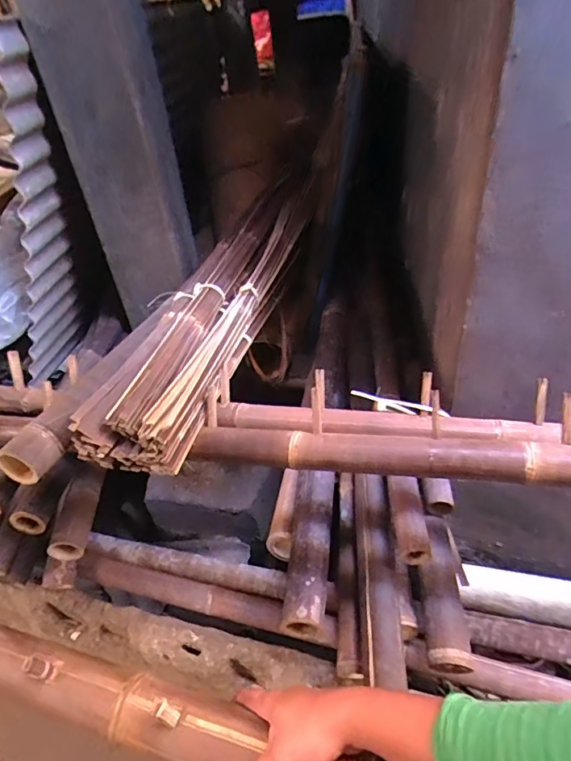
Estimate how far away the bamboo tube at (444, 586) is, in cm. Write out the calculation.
Opposite edges: (435, 517), (450, 674)
Real size: about 33.0 cm
Size in pixels = sqrt((450 - 435)^2 + (674 - 517)^2) = 158 px
Focal length: about 480 px
Depth = focal length * real size / size in pixels = 480 * 33.0 / 158 = 100.3 cm
